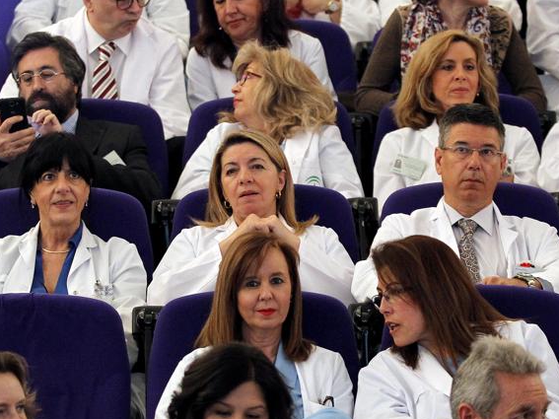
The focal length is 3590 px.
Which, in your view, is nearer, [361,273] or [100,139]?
[361,273]

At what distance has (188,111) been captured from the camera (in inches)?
500

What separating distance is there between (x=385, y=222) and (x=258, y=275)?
154 cm

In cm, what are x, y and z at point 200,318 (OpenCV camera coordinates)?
(-19, 26, 868)

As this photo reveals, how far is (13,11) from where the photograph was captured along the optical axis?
14.2m

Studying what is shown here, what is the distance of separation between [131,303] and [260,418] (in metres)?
2.47

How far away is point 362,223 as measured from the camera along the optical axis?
10.5 metres

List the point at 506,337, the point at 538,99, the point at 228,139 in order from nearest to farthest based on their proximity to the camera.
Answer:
1. the point at 506,337
2. the point at 228,139
3. the point at 538,99

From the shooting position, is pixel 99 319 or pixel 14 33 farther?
pixel 14 33

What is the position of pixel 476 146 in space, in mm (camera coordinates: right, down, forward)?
(545, -174, 9941)

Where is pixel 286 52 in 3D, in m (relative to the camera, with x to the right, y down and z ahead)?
(0.02, -0.50, 11.56)

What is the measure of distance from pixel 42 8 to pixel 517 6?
185 cm

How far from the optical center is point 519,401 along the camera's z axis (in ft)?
24.1

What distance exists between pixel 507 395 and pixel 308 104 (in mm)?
4043

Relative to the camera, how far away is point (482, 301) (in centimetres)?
857

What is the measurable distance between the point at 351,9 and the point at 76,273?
4671mm

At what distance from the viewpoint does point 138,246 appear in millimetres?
10163

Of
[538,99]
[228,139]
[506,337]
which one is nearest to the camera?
[506,337]

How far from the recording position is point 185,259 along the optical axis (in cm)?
981

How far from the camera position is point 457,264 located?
8451 mm

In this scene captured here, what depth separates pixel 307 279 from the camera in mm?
9629

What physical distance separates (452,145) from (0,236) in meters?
1.34

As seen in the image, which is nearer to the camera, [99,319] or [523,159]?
[99,319]
